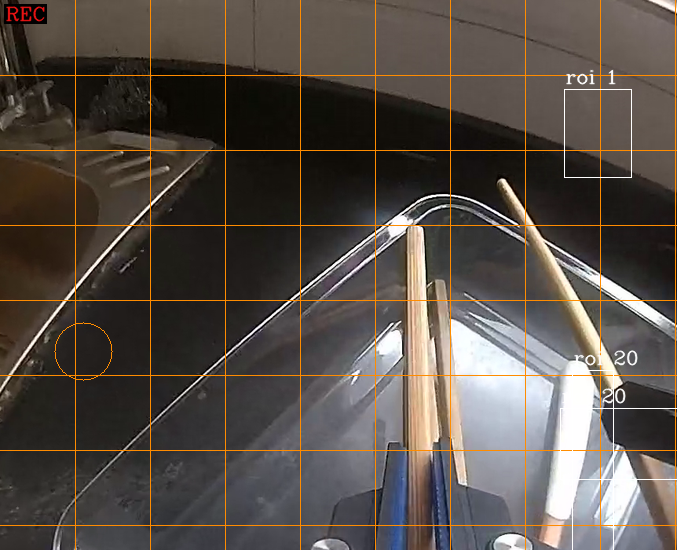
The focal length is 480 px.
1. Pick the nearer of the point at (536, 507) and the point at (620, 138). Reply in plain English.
The point at (536, 507), by the look of it.
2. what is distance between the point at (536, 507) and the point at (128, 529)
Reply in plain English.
Straight line: 18.1 centimetres.
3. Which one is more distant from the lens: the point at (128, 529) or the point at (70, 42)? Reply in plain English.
the point at (70, 42)
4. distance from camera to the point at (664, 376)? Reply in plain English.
Roughly 21.3 centimetres.
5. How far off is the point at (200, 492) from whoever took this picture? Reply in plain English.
19.2 centimetres or so.
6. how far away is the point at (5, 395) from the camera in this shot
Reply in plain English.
Looks like 21.5 centimetres.
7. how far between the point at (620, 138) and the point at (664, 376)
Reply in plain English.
Just about 18.4 centimetres.
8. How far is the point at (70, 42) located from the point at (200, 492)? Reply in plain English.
Straight line: 50.4 centimetres.
